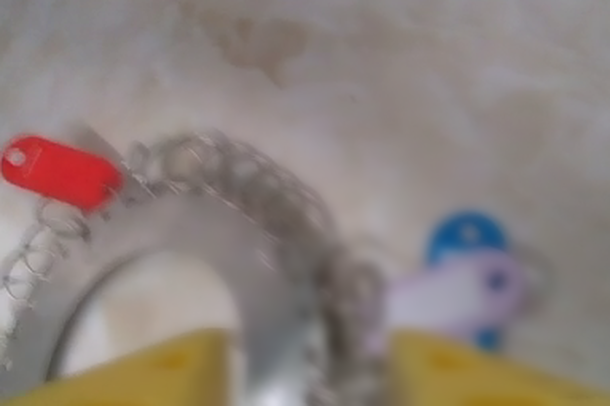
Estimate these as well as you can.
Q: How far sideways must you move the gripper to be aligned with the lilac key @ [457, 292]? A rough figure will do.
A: 4 centimeters to the right
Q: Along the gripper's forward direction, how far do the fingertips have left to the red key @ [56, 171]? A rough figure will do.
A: 14 centimeters
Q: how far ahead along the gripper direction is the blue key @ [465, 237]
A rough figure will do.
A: 8 centimeters
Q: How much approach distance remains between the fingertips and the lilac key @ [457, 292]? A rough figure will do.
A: 7 centimeters
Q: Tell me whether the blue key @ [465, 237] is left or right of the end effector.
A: right
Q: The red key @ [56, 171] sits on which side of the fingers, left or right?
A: left
